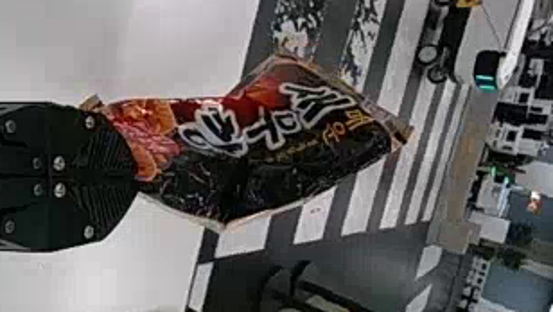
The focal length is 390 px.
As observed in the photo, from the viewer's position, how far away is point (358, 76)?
8.423 ft

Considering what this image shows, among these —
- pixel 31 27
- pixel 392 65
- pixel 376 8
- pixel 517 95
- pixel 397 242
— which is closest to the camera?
pixel 31 27

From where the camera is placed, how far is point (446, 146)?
5.354m

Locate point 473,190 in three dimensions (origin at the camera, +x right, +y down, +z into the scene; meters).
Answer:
(4.173, 0.755, 8.428)

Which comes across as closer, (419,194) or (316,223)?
(316,223)

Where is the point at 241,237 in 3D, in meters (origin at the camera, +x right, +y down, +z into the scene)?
(-0.174, 0.405, 1.905)

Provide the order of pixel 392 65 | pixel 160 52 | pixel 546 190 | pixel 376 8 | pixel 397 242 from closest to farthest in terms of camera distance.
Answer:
pixel 160 52, pixel 376 8, pixel 392 65, pixel 397 242, pixel 546 190

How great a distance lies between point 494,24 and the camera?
123.49 inches

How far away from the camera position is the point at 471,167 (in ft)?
22.782

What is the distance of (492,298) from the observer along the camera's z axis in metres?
11.194

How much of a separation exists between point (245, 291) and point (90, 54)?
6.232 ft

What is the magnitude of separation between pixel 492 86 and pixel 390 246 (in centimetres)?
190.9

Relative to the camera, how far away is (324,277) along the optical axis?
2.925 meters

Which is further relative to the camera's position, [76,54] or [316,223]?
[316,223]

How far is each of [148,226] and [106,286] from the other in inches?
2.90

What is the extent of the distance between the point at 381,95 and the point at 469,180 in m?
4.999

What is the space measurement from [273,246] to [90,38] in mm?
1969

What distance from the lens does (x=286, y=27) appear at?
71.34 inches

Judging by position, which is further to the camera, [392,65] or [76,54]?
[392,65]

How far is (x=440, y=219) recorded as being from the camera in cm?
604.3

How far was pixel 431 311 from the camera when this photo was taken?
8625mm

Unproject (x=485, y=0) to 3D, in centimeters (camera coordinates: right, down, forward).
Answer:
(165.3, -122.9, 320.4)

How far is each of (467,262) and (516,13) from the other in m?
10.337
